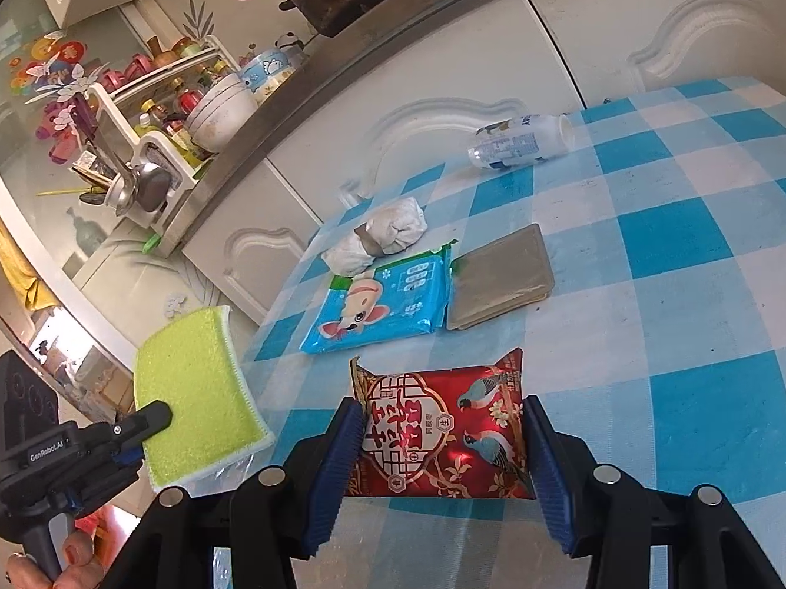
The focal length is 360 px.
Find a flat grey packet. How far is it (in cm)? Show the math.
Position in the image: (501, 279)
Edges: (449, 294), (549, 257)
Size in pixels = √((549 − 449)² + (294 − 257)²) = 107 px
Physical size ≈ 6.1 cm
Depth = focal length × physical size ÷ size in pixels = 360 × 6.1 ÷ 107 = 20.5 cm
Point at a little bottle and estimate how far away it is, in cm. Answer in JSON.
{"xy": [517, 143], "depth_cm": 27.1}
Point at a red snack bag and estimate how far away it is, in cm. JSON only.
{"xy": [443, 430], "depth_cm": 11.0}
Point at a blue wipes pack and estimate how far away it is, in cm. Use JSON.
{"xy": [384, 301], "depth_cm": 24.0}
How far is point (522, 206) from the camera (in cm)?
25.5
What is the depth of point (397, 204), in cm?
29.3
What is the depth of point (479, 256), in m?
0.22
